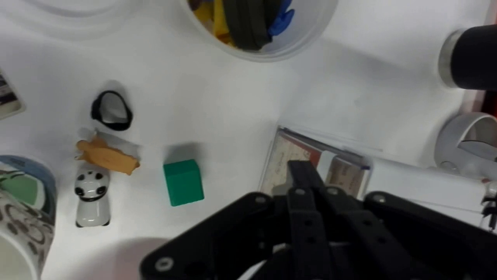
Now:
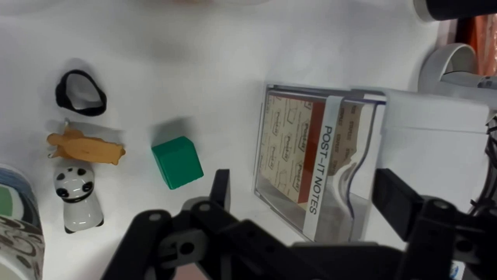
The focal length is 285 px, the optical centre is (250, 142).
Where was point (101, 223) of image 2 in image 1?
[107, 223]
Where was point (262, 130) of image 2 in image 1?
[267, 166]
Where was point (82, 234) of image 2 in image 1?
[88, 230]
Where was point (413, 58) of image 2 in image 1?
[433, 120]
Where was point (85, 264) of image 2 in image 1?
[85, 258]
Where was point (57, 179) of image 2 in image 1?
[78, 178]
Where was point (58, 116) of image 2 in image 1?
[90, 125]
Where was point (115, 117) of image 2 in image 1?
[136, 133]
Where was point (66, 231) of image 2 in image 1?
[76, 225]
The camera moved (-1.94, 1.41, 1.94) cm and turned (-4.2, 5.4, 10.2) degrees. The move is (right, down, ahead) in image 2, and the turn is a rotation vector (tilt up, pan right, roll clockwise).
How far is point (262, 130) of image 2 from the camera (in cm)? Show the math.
In image 1: (267, 166)
Lens distortion: small
Without the rotation = (267, 166) rotated by (4.2, -5.4, -10.2) degrees = (242, 144)
Disparity in x = 242 - 262 = -20 px
Pixels from centre = 242 - 250 = -8 px
Depth = (focal length * move right - pixels from centre * move ahead) / disparity = (285 * (-1.94) - (-8) * 1.94) / (-20) = (-552.9 - (-15.52)) / (-20) = -537.38 / (-20) = 26.9 cm
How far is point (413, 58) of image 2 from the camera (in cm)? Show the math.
In image 1: (433, 120)
Lens distortion: small
Without the rotation = (433, 120) rotated by (4.2, -5.4, -10.2) degrees = (391, 72)
Disparity in x = 391 - 413 = -22 px
Pixels from centre = 391 - 250 = 141 px
Depth = (focal length * move right - pixels from centre * move ahead) / disparity = (285 * (-1.94) - 141 * 1.94) / (-22) = (-552.9 - 273.54) / (-22) = -826.44 / (-22) = 37.6 cm
